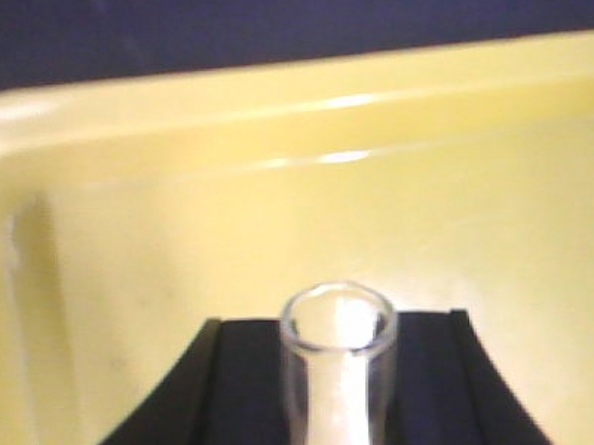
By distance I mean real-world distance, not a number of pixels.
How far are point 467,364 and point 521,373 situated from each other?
160 mm

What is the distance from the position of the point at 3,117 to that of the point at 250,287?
85 millimetres

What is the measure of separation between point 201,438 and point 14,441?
13.4 centimetres

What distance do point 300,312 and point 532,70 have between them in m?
0.150

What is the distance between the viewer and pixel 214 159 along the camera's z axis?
0.224 meters

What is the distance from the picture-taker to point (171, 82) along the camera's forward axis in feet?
0.653

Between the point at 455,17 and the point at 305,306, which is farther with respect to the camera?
the point at 455,17

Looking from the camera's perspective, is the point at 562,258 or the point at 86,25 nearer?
the point at 86,25

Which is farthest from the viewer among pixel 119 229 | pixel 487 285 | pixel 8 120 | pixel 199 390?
pixel 487 285

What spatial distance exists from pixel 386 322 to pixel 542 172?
17.3 centimetres

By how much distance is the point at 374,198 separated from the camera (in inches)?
9.42

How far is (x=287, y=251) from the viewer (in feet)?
0.760

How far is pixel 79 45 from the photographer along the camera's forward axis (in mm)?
226

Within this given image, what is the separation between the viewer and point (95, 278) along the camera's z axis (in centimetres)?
21.9

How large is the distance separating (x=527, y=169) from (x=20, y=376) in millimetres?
173

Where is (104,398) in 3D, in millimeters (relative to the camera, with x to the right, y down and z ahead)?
(-55, 50, 216)

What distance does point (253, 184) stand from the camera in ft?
0.758

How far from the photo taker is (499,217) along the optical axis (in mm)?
248

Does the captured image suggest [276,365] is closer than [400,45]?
Yes

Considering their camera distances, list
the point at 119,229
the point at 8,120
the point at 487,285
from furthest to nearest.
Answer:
the point at 487,285 → the point at 119,229 → the point at 8,120

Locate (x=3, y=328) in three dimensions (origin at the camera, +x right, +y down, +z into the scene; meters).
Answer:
(-0.078, 0.028, 0.203)

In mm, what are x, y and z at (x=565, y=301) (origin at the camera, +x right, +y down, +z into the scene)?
(92, 28, 250)

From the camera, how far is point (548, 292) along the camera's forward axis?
249 millimetres
